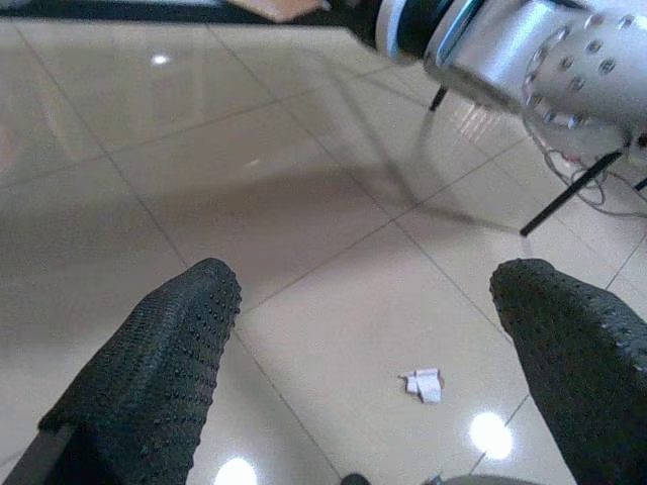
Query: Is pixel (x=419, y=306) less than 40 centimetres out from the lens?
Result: No
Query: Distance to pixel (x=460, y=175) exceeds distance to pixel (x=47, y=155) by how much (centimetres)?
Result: 30.2 centimetres
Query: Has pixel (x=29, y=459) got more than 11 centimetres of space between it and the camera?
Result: No
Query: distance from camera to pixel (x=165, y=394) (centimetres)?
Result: 6.5 centimetres
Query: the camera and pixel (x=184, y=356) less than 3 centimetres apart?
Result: No
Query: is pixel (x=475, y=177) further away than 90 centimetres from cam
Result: Yes
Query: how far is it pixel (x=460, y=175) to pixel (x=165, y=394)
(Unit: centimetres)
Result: 120.7 centimetres
